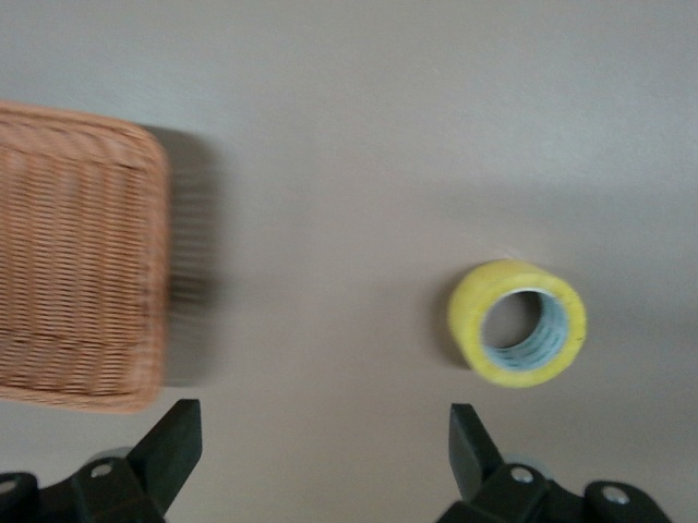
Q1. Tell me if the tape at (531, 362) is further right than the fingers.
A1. yes

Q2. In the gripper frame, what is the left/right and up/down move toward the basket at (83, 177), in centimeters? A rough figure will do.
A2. left 23 centimeters and up 12 centimeters

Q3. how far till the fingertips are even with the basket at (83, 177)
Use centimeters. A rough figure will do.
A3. approx. 21 centimeters

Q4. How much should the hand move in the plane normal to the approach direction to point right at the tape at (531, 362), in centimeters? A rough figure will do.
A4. right 17 centimeters and down 5 centimeters

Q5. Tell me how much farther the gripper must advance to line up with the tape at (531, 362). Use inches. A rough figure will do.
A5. approx. 9 inches

